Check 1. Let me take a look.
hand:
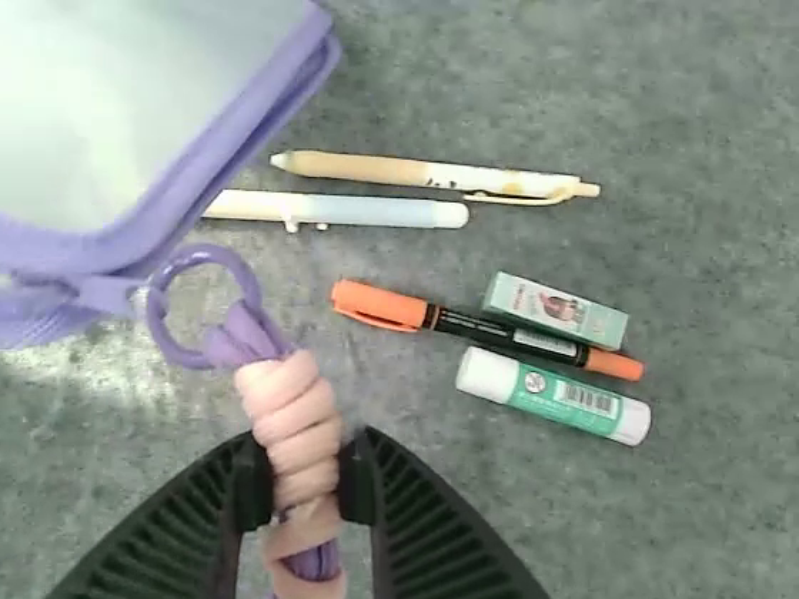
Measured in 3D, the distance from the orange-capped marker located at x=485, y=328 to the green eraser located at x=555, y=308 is 3 cm.
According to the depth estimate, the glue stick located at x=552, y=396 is 27 cm from the camera.
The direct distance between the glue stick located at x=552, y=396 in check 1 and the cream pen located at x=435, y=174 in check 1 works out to 11 cm.
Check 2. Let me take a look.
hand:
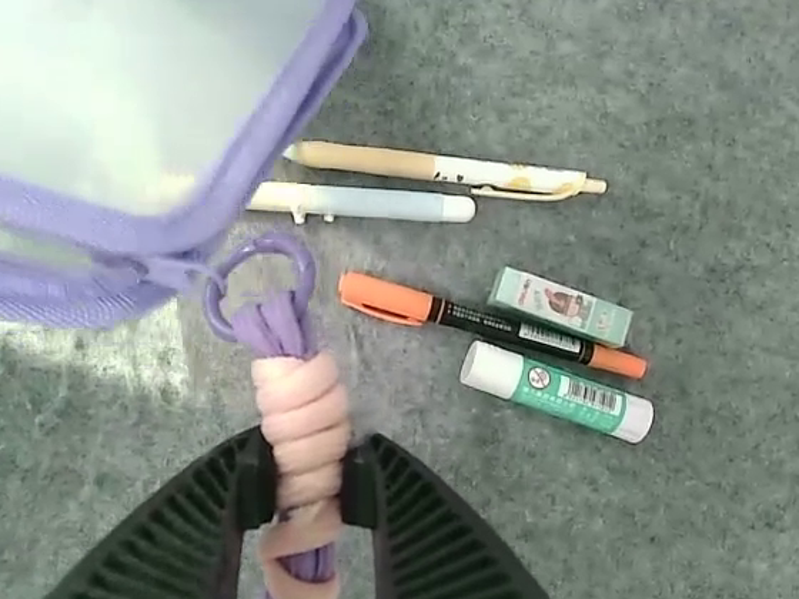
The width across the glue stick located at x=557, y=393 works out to 2 cm.
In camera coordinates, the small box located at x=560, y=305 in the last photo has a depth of 27 cm.
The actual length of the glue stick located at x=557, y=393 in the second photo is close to 8 cm.
